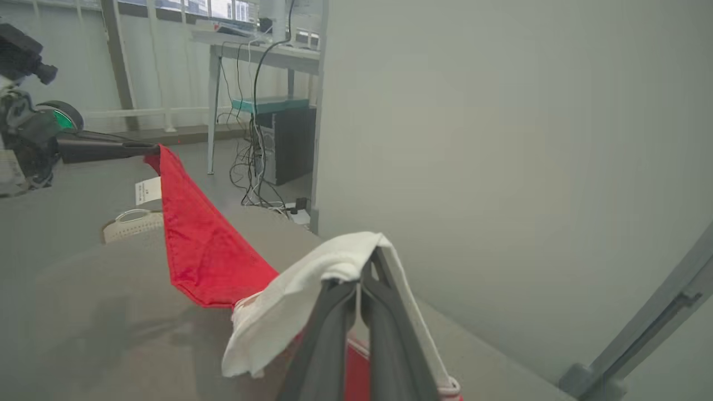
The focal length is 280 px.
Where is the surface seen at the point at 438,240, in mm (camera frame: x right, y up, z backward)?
(226, -114, -752)

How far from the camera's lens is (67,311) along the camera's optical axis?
40.1 centimetres

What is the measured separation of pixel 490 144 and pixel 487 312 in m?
0.432

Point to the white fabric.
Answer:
[312,290]

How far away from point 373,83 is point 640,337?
0.809 metres

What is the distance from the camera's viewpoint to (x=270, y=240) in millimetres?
603

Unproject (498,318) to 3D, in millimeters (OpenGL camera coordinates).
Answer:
(365, -303, -696)

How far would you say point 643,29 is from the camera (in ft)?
1.313

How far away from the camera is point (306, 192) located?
1.724 meters

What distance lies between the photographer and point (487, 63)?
553 millimetres

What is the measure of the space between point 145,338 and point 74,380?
0.086 m

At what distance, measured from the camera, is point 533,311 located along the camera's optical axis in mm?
635

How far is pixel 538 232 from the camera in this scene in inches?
23.00

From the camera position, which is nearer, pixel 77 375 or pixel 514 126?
pixel 77 375

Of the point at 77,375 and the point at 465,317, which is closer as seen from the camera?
the point at 77,375

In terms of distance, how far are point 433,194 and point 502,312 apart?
343 mm

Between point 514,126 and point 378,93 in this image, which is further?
point 378,93

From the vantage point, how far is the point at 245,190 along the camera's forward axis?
1.678 m
